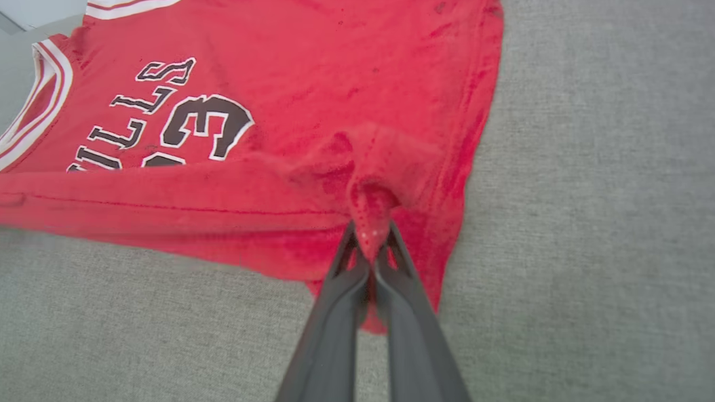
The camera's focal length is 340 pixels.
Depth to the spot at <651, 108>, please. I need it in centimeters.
approximately 15.6 centimeters

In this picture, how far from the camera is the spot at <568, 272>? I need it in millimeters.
approximately 138 millimeters

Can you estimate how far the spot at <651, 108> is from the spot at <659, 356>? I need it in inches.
approximately 4.6 inches

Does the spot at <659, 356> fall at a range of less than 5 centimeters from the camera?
nope

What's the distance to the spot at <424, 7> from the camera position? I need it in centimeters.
approximately 22.2 centimeters

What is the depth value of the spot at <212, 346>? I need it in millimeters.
approximately 171 millimeters

